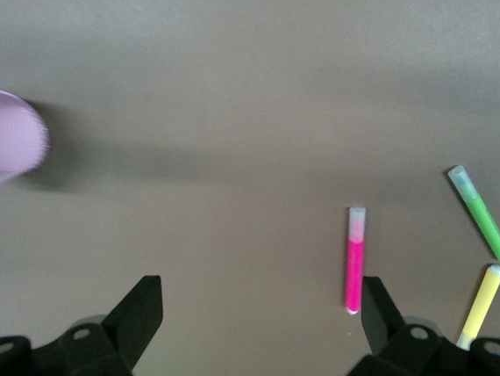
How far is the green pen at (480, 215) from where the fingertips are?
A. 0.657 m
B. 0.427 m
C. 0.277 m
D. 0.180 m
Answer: C
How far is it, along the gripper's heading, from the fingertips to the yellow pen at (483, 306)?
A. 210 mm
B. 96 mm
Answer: A
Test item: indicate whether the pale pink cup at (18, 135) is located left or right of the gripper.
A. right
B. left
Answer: B
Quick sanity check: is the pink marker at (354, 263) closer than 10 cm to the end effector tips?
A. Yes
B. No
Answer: B
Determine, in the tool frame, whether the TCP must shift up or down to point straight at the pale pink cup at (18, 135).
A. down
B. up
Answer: B
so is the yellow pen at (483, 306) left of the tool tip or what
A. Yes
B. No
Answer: B
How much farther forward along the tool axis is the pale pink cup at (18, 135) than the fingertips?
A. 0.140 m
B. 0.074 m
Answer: A
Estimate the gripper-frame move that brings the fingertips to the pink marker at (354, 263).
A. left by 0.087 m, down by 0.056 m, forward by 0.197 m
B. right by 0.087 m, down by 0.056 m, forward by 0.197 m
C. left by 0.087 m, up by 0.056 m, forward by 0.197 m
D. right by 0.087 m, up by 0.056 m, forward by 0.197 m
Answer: B
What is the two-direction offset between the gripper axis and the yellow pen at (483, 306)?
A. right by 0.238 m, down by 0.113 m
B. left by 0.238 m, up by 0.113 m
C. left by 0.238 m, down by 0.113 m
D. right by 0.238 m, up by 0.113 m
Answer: A
